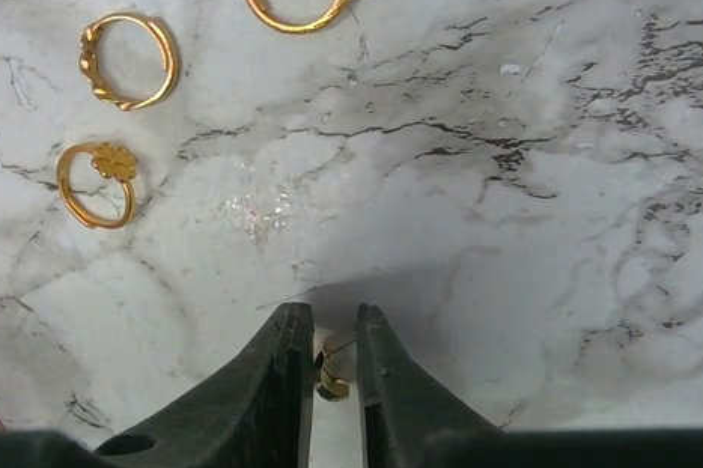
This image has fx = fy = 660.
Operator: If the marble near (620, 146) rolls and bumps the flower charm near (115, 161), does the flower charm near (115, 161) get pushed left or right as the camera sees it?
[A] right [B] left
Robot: [B] left
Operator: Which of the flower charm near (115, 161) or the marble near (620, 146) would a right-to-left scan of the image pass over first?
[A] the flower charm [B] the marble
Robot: [B] the marble
